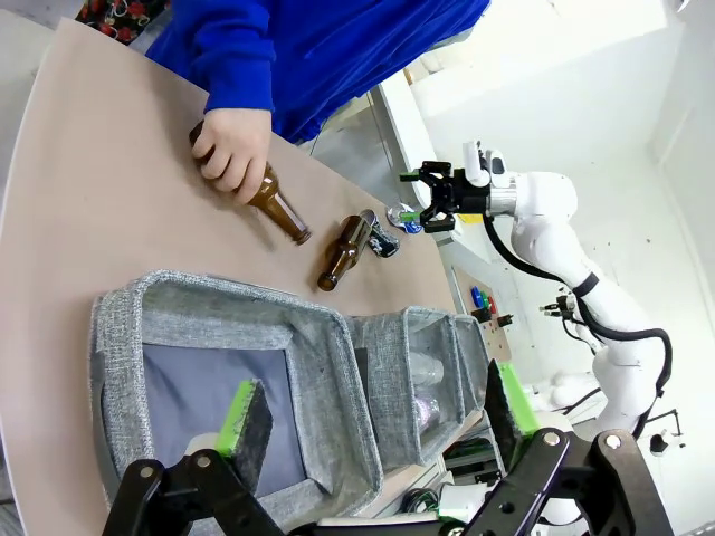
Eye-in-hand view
<question>I'd like to know which is nearer the camera: point (x=15, y=254) or point (x=178, y=223).</question>
<answer>Point (x=15, y=254).</answer>
<question>I'd like to know which is nearer the camera: point (x=234, y=370) or point (x=441, y=146).</question>
<answer>Point (x=234, y=370).</answer>
<question>I'd like to know which is nearer the camera: point (x=589, y=175) or point (x=331, y=373).</question>
<answer>Point (x=331, y=373).</answer>
<question>depth of point (x=594, y=91)</question>
<answer>208.6 cm.</answer>
<question>Distance between point (x=331, y=373) and point (x=589, y=175) please</question>
<answer>385.2 cm.</answer>
<question>Based on this photo, what's the distance between point (x=441, y=146) and point (x=234, y=370)?</question>
<answer>242.3 cm.</answer>
<question>If you stretched a string from point (x=15, y=254) straight to point (x=178, y=223), how long would it be?</question>
<answer>18.2 cm.</answer>
